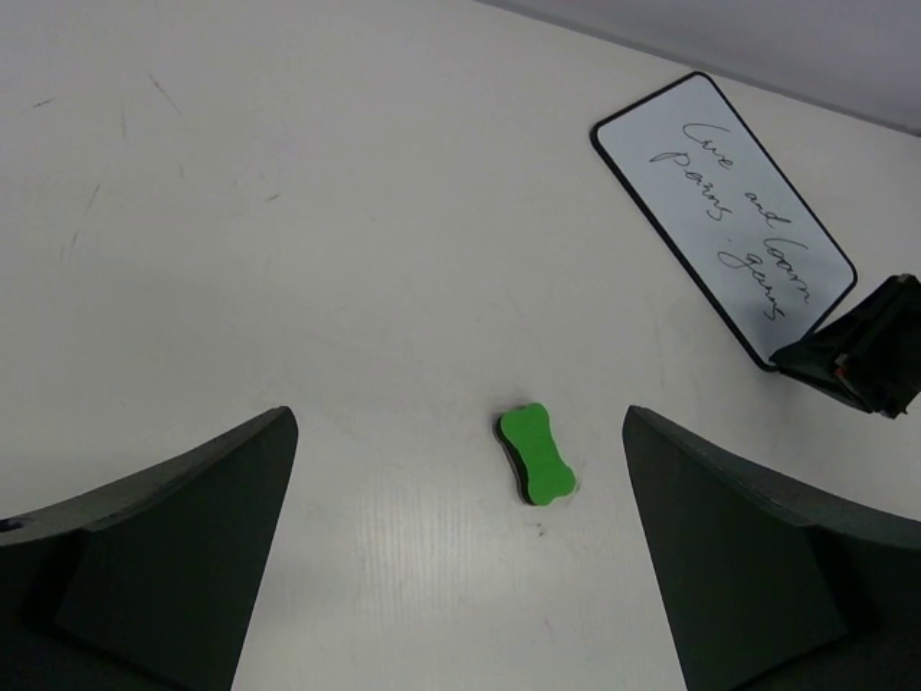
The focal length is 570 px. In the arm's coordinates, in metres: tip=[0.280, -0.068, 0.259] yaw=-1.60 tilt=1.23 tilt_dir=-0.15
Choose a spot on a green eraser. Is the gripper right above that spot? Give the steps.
Green eraser: at (523, 431)
Where the gripper would land: (342, 494)
Offset right in the image: about 0.127 m
Offset up in the image: about 0.048 m
Image right, in the arm's axes = (cos(yaw), sin(yaw)) = (cos(-1.60), sin(-1.60)) = (-0.029, -1.000)
Image up, in the arm's axes = (-sin(yaw), cos(yaw)) = (1.000, -0.029)
Move = offset right * image right + offset up * image up = 0.127 * (-0.029, -1.000) + 0.048 * (1.000, -0.029) = (0.044, -0.128) m
New position = tip + move = (0.280, -0.068) + (0.044, -0.128) = (0.324, -0.196) m
Length of the move = sqrt(0.044^2 + (-0.128)^2) = 0.135 m
Lined up (within 0.02 m)? 0.135 >= 0.02, so no
